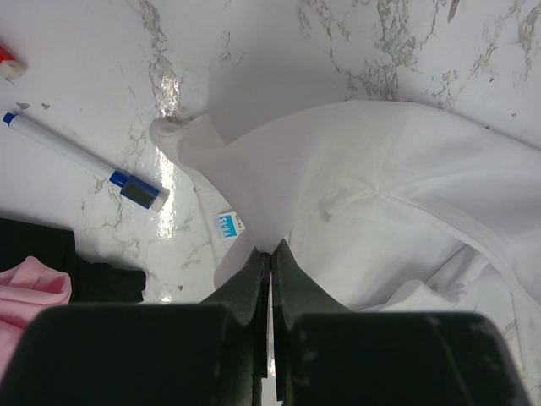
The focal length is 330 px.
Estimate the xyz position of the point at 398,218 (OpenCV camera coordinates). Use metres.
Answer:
(0.106, 0.012, 0.285)

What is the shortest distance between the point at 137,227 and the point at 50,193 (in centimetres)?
6.4

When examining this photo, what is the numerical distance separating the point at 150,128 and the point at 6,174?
0.106 meters

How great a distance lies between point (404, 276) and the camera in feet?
1.032

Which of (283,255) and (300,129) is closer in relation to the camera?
(283,255)

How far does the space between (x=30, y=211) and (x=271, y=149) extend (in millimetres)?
184

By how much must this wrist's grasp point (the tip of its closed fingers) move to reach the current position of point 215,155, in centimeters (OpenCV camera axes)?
(-3.7, -5.1, 6.7)

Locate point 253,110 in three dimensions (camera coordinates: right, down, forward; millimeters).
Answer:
(-16, -66, 233)

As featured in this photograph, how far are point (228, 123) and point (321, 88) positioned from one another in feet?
0.230

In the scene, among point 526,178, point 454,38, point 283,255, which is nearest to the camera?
point 283,255

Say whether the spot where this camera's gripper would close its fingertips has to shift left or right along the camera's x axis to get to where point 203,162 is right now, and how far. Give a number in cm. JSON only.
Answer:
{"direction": "left", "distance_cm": 4.6}

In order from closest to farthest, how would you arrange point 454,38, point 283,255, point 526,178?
point 283,255, point 454,38, point 526,178

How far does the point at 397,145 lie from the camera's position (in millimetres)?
243

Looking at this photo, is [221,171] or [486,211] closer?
[221,171]

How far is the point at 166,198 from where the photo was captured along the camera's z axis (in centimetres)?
25.1

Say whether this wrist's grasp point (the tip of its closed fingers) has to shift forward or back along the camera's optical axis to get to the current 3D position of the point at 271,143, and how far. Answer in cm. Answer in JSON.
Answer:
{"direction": "forward", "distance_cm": 6.6}

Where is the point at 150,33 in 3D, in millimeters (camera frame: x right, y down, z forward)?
(-78, -107, 205)

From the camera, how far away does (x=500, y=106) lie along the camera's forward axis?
0.848 ft

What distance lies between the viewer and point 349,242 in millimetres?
291

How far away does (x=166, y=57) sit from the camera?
0.212 m

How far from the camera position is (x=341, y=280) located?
12.15 inches

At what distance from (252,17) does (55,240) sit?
0.211 m

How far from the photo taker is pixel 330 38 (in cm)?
22.1

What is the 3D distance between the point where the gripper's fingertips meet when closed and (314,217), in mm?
130

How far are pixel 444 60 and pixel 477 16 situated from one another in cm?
3.4

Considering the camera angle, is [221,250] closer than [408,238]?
Yes

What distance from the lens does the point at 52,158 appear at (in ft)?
0.747
